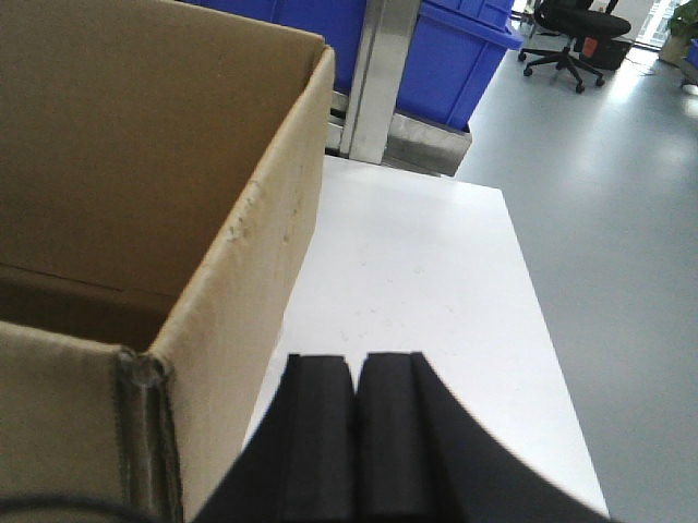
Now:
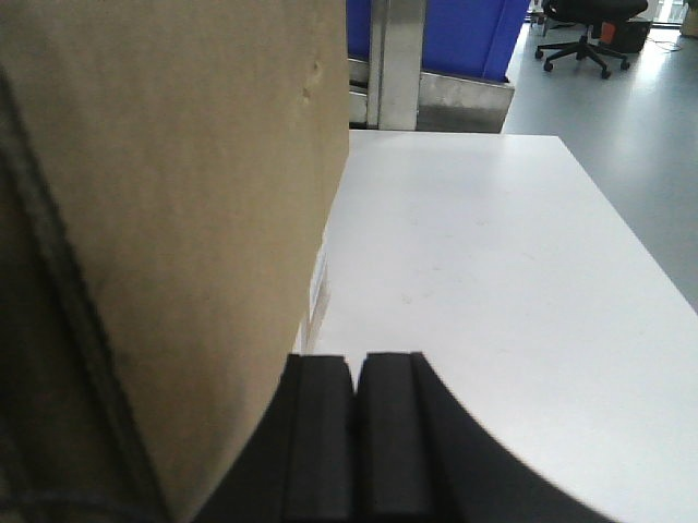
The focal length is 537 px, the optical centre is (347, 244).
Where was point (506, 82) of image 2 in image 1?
[467, 131]
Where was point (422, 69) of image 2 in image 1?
[395, 111]
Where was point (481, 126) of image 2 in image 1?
[439, 165]
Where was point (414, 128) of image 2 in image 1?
[380, 162]
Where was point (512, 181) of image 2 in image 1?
[452, 231]
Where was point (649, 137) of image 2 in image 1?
[606, 160]
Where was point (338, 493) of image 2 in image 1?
on the gripper
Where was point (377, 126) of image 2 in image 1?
[348, 155]
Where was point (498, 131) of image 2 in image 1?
[453, 173]
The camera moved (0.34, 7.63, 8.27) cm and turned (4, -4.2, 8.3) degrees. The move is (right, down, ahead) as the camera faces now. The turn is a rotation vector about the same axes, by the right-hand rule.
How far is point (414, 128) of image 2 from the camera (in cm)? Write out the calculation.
In image 1: (380, 162)
Lens distortion: small
Corrected for the turn = (380, 162) rotated by (-4, 4.2, -8.3) degrees = (410, 193)
Shift in y = 193 - 128 = 65 px
Pixels from centre = 193 - 244 = -51 px
Depth = (focal length × move down - pixels from centre × move ahead) / shift = (537 × 7.63 - (-51) × 8.27) / 65 = (4097.31 - (-421.77)) / 65 = 4519.08 / 65 = 69.5 cm
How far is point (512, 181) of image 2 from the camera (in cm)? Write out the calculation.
In image 1: (452, 231)
Lens distortion: small
Corrected for the turn = (452, 231) rotated by (-4, 4.2, -8.3) degrees = (493, 250)
Shift in y = 250 - 181 = 69 px
Pixels from centre = 250 - 244 = 6 px
Depth = (focal length × move down - pixels from centre × move ahead) / shift = (537 × 7.63 - 6 × 8.27) / 69 = (4097.31 - 49.62) / 69 = 4047.69 / 69 = 58.7 cm
